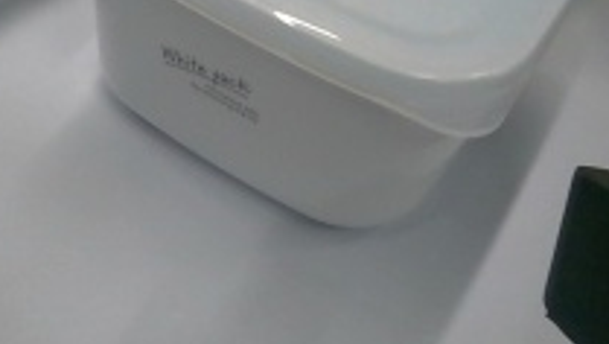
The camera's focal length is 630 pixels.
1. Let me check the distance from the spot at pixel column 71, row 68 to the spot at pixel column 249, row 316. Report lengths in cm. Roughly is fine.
10 centimeters
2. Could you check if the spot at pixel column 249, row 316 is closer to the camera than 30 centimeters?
yes
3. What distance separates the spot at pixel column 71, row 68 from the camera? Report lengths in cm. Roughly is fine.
19 centimeters
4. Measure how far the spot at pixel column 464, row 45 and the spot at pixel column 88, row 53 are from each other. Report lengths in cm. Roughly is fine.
12 centimeters
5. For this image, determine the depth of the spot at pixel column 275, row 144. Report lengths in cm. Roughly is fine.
16 centimeters
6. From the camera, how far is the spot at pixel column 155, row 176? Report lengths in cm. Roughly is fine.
17 centimeters
